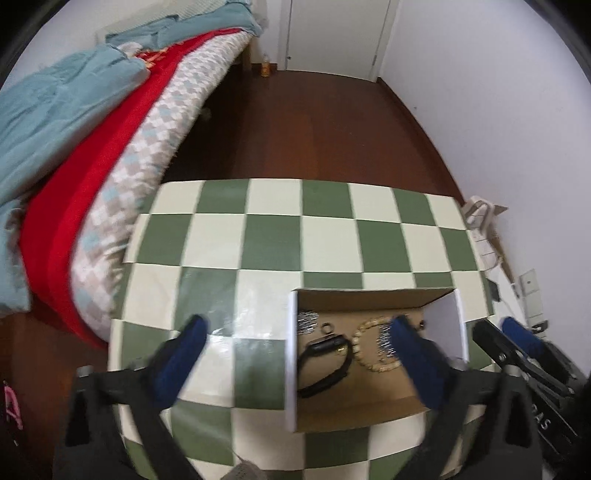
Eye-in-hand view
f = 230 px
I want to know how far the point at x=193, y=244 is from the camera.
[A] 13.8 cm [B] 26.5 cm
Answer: B
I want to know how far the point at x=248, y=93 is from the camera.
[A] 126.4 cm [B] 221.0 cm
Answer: A
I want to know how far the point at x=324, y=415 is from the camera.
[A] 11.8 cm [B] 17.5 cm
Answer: B
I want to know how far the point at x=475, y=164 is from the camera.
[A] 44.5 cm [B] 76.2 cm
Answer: B
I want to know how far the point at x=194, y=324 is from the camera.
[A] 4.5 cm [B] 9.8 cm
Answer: B
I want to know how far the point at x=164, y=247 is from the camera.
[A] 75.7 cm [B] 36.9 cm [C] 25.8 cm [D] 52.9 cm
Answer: C
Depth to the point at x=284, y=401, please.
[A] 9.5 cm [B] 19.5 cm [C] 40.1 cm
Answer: B
